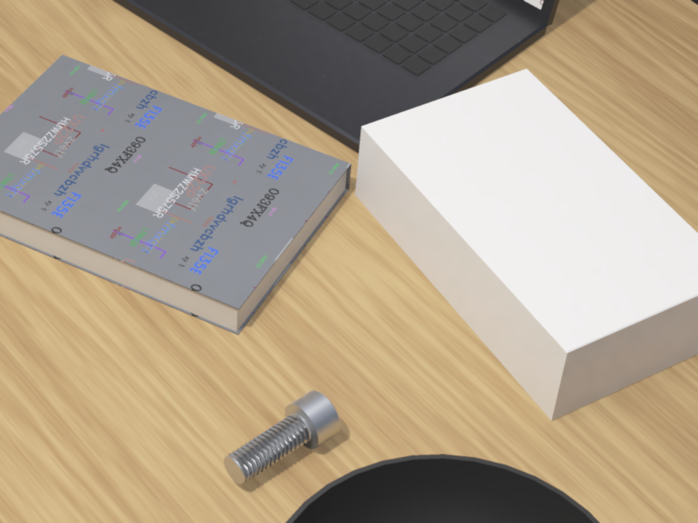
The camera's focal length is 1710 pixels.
[request] How far is the bolt at (286,436) to the book at (159,192)?
[reply] 0.227 m.
[request] How far is the box at (536,238) to the spot at (43,365)?
[reply] 0.322 m.
[request] How far is the spot at (466,459) to the spot at (515,187)?
[reply] 0.250 m.
[request] How far is the spot at (444,229) to the spot at (249,494)?
[reply] 0.220 m.
[request] How far is the spot at (643,284) to the spot at (157,63)?
[reply] 0.432 m.
[request] How much distance separates the camera from the bolt at (286,436)?
[reply] 1.015 m.
[request] Give the depth of the book at (159,192) relative to the camera.
[reply] 1.157 m.
[request] Find the distance between the spot at (43,365) and the camera.
[reply] 1.074 m.
